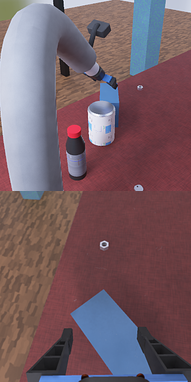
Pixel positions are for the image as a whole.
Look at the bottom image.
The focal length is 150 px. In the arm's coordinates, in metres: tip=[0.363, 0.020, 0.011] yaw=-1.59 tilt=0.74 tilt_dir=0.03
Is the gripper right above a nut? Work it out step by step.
Nut: at (104, 243)
Spot straight below the gripper: (104, 337)
Offset right in the picture ≈ 0.011 m
Offset up in the picture ≈ 0.222 m
Picture right, in the arm's axes = (cos(yaw), sin(yaw)) = (cos(-1.59), sin(-1.59)) = (-0.019, -1.000)
Picture up, in the arm's axes = (-sin(yaw), cos(yaw)) = (1.000, -0.019)
Move = offset right · picture right + offset up · picture up = 0.011 · (-0.019, -1.000) + 0.222 · (1.000, -0.019) = (0.222, -0.015) m
Goal = tip + move = (0.363, 0.020) + (0.222, -0.015) = (0.585, 0.005) m
Length of the move = √(0.222² + (-0.015)²) = 0.223 m
Lined up (within 0.02 m)? 0.223 ≥ 0.02, so no
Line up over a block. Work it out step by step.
Block: at (112, 335)
Spot straight below the gripper: (104, 337)
Offset right in the picture ≈ 0.009 m
Offset up in the picture ≈ 0.002 m
Picture right, in the arm's axes = (cos(yaw), sin(yaw)) = (cos(-1.59), sin(-1.59)) = (-0.019, -1.000)
Picture up, in the arm's axes = (-sin(yaw), cos(yaw)) = (1.000, -0.019)
Move = offset right · picture right + offset up · picture up = 0.009 · (-0.019, -1.000) + 0.002 · (1.000, -0.019) = (0.002, -0.009) m
Goal = tip + move = (0.363, 0.020) + (0.002, -0.009) = (0.365, 0.011) m
Length of the move = √(0.002² + (-0.009)²) = 0.009 m
Lined up before moving (within 0.02 m)? 0.009 < 0.02, so yes
